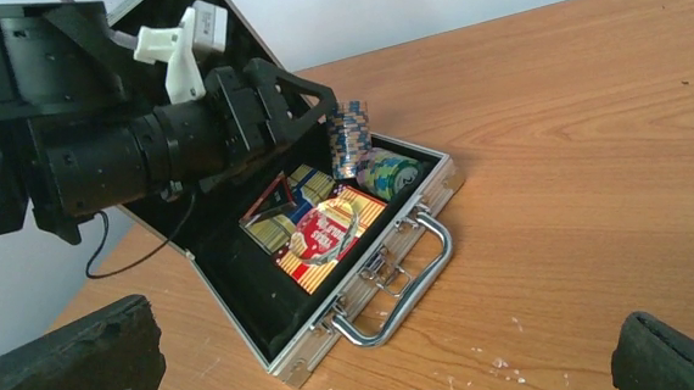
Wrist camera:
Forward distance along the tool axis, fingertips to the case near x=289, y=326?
17.1 cm.
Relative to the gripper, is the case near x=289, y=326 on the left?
Yes.
